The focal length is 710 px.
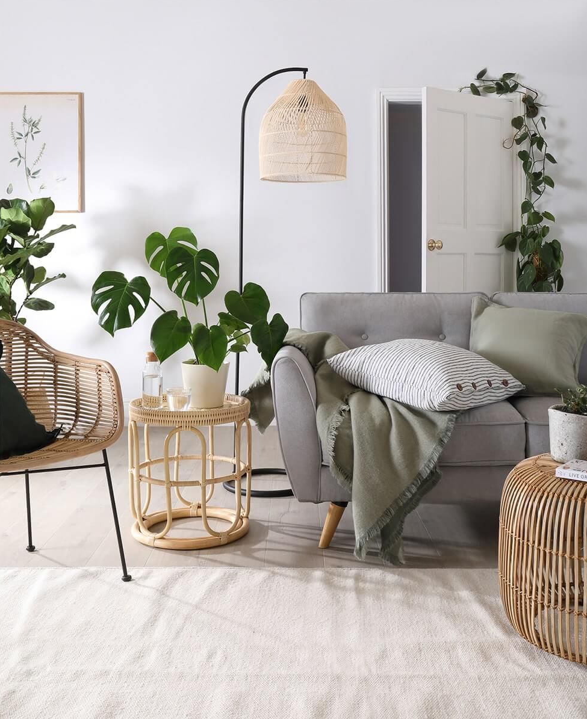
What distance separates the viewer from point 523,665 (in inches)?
63.8

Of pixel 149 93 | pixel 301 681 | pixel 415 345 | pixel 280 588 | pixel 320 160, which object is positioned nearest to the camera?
pixel 301 681

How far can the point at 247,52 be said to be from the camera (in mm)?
4292

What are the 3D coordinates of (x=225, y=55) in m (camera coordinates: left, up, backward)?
(0.41, 1.85, -4.29)

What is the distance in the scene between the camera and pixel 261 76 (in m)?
4.32

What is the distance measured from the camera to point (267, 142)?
308 centimetres

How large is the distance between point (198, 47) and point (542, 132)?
7.14 ft

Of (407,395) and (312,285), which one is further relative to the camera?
(312,285)

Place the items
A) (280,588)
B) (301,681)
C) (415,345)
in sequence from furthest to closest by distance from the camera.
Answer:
(415,345)
(280,588)
(301,681)

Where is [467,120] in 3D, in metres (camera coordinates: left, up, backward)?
(-1.03, 1.41, -4.16)

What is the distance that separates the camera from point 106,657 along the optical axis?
5.46 feet

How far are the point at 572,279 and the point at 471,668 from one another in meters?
3.43

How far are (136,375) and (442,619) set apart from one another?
119 inches

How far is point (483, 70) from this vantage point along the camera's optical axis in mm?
4287

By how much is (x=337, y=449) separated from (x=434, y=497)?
365mm

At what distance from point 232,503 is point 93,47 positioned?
117 inches

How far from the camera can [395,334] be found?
9.45 feet

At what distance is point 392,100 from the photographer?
14.3 ft

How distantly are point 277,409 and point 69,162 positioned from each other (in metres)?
2.74

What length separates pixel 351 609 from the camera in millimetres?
1912

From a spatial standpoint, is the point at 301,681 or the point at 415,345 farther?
the point at 415,345

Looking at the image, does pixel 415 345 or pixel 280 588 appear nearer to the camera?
pixel 280 588

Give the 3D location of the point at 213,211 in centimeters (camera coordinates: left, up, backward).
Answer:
(50, 92, -437)
